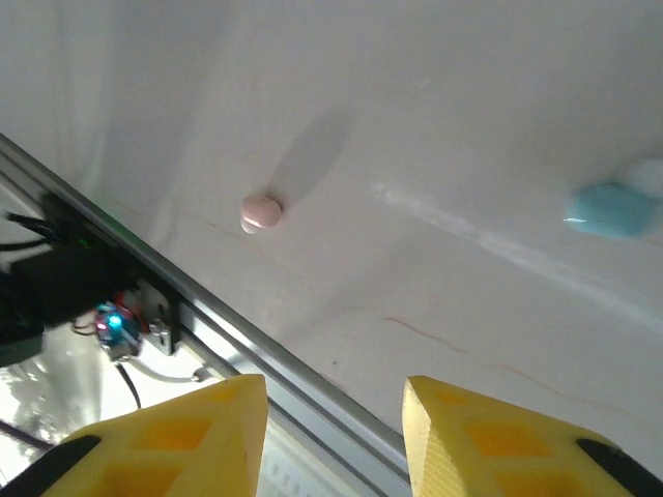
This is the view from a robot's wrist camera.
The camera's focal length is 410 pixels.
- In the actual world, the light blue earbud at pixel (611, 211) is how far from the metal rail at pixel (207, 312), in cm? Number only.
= 25.0
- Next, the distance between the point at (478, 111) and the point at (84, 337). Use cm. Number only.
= 50.8
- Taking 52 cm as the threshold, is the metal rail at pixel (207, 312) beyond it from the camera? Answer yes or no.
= no
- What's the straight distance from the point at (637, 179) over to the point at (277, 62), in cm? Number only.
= 14.1
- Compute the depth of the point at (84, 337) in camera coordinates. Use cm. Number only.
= 48.0
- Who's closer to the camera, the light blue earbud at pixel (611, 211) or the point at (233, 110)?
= light blue earbud at pixel (611, 211)
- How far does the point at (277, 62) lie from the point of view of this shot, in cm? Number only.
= 17.6
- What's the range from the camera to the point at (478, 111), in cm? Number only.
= 13.5
